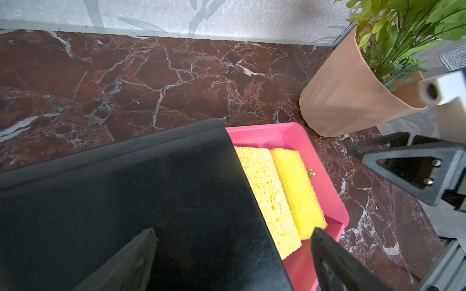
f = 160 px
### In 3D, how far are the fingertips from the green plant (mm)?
409 millimetres

